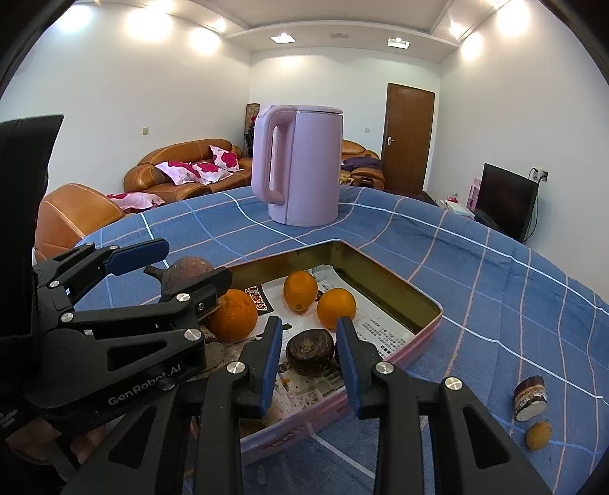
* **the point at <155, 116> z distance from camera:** 1.9 m
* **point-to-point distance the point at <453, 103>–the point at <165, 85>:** 3.9 m
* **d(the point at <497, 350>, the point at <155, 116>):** 3.2 m
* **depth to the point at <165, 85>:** 1.8 m
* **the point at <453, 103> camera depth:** 2.3 m
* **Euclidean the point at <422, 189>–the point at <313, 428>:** 4.5 m
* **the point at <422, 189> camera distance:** 3.8 m
